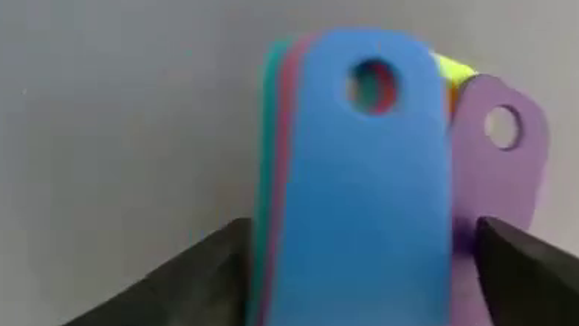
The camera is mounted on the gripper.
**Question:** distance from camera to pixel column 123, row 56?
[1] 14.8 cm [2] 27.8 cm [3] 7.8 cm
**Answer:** 1

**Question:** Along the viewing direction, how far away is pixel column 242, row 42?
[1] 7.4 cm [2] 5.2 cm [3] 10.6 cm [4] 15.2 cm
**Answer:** 4

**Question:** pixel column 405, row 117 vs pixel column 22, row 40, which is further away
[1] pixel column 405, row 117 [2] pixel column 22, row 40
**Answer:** 2

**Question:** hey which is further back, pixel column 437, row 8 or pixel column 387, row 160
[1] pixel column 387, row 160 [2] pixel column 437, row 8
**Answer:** 2

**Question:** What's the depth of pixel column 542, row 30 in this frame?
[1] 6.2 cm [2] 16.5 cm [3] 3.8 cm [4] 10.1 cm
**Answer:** 2

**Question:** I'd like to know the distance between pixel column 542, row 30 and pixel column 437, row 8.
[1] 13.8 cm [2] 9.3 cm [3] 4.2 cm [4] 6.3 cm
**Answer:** 3

